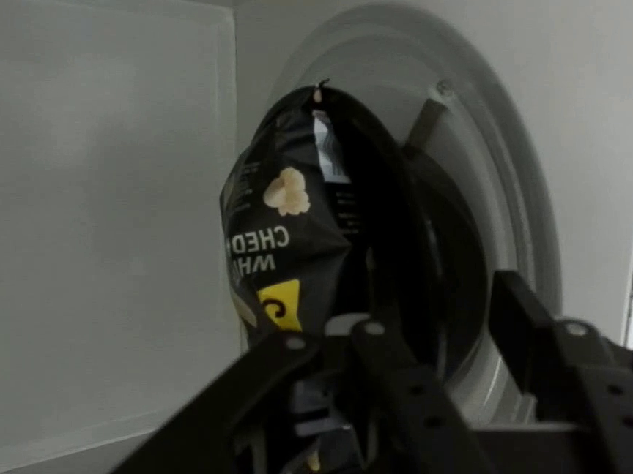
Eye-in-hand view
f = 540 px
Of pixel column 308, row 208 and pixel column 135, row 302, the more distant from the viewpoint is pixel column 135, row 302.
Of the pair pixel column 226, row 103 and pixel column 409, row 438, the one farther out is pixel column 226, row 103.
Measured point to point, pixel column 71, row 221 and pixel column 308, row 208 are 10.7 inches apart.
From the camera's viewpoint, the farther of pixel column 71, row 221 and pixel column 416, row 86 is pixel column 71, row 221.
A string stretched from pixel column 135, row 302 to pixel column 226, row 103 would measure 7.2 inches.
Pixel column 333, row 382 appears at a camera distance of 4.6 inches.
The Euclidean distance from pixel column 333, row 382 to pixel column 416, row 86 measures 7.4 inches.
